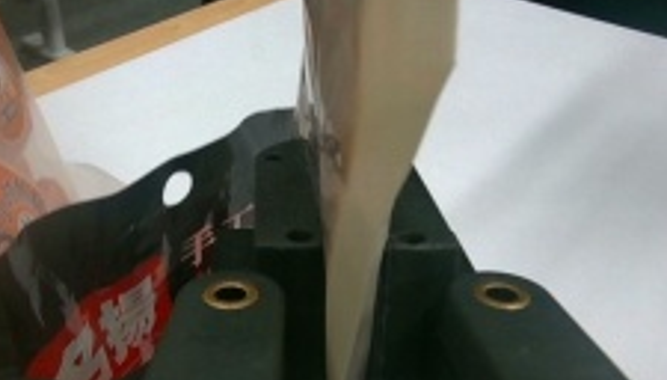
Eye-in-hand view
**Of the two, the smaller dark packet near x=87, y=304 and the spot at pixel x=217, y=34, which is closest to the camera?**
the smaller dark packet near x=87, y=304

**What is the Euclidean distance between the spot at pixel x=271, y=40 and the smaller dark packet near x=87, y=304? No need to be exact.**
44 cm

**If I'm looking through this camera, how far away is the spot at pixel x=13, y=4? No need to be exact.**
199 cm

